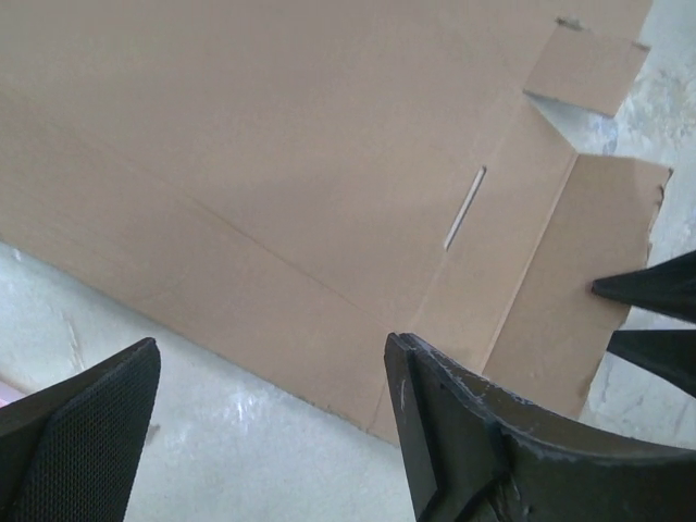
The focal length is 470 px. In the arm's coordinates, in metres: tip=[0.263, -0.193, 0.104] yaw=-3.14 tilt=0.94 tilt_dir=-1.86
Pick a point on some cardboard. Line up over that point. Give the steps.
Cardboard: at (228, 152)
Spot straight below the gripper: (220, 320)
Offset right in the picture ≈ 0.002 m
Offset up in the picture ≈ 0.084 m
Picture right, in the arm's axes = (cos(yaw), sin(yaw)) = (cos(-3.14), sin(-3.14)) = (-1.000, -0.002)
Picture up, in the arm's axes = (-sin(yaw), cos(yaw)) = (0.002, -1.000)
Move = offset right · picture right + offset up · picture up = 0.002 · (-1.000, -0.002) + 0.084 · (0.002, -1.000) = (-0.002, -0.084) m
Goal = tip + move = (0.263, -0.193) + (-0.002, -0.084) = (0.261, -0.277) m
Distance to move = √((-0.002)² + (-0.084)²) = 0.084 m
Lined up before the move (within 0.02 m)? 0.084 ≥ 0.02, so no
